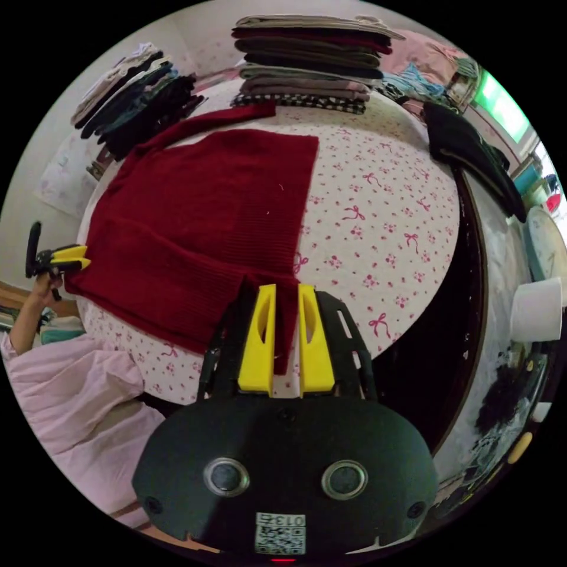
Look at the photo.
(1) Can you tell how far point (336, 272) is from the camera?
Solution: About 192 mm
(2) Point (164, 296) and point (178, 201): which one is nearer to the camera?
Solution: Point (164, 296)
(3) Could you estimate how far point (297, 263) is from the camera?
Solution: About 199 mm
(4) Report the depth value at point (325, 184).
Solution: About 215 mm
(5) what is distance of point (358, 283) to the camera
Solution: About 187 mm
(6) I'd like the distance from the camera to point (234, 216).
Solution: About 210 mm
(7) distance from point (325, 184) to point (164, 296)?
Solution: About 276 mm
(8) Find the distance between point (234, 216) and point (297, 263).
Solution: About 108 mm
